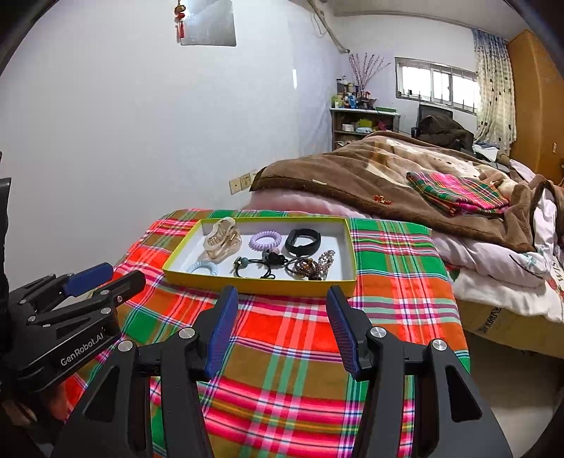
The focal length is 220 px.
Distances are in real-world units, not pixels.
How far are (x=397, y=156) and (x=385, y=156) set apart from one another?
2.87 inches

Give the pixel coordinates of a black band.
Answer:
(303, 241)

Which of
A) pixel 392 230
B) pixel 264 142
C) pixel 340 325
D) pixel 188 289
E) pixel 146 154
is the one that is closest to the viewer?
pixel 340 325

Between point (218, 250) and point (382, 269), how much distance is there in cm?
25.5

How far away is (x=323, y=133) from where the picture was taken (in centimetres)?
204.2

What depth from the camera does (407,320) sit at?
21.9cm

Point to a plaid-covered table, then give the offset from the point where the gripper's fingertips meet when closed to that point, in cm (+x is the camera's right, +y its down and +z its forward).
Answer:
(299, 334), offset (2.1, 7.6, 10.1)

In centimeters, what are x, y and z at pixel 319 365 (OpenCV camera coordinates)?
(4.0, 13.4, 19.5)

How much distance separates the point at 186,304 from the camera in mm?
277

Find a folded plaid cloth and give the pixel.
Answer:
[458, 192]

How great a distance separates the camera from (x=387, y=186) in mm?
616

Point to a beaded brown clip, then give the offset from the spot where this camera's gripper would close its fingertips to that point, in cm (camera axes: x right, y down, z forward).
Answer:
[308, 266], offset (4.0, 0.6, 18.3)

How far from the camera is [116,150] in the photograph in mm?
677

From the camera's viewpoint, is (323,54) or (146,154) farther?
(323,54)

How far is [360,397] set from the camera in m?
0.157

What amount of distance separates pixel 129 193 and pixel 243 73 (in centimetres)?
98.6

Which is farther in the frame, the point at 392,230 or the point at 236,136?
the point at 236,136

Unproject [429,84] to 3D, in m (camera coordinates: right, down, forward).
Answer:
(1.712, -1.745, 1.572)

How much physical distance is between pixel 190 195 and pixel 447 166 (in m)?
1.355

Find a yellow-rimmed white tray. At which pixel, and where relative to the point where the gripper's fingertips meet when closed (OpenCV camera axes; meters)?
(176,273), offset (-0.152, 0.017, 0.157)

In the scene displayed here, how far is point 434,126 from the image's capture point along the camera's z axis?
1.547 m

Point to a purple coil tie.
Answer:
(265, 241)

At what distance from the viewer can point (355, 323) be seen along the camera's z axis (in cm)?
8.3
